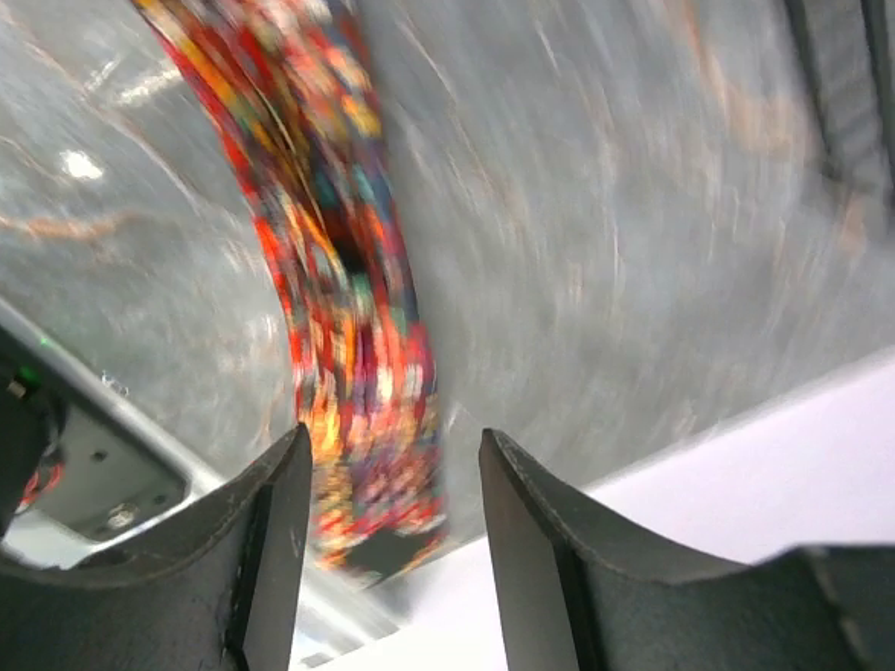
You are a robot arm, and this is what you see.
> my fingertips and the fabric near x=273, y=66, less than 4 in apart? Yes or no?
no
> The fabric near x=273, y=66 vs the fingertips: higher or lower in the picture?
higher
